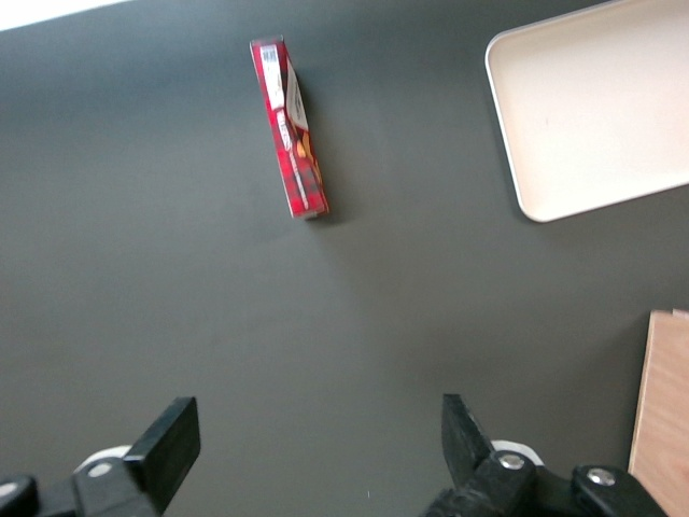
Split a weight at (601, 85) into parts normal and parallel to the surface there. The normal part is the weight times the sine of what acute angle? ~90°.
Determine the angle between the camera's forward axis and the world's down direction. ~3°.
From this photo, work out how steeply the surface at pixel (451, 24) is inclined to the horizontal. ~0°.
